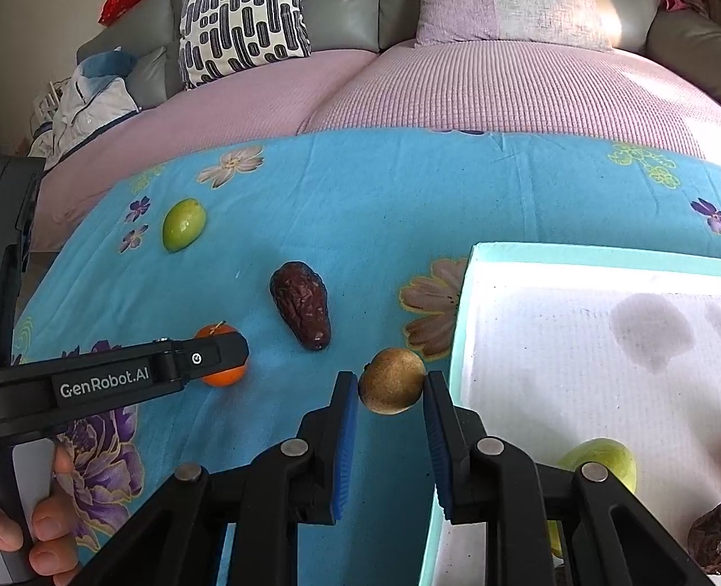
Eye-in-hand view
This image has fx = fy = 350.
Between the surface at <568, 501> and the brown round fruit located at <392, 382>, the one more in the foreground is the surface at <568, 501>.
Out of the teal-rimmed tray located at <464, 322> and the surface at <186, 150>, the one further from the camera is the surface at <186, 150>.
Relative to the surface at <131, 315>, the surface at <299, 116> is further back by 0.24 m.
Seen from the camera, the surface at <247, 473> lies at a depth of 0.07 m.
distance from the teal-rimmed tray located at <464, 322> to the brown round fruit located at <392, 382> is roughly 0.05 m
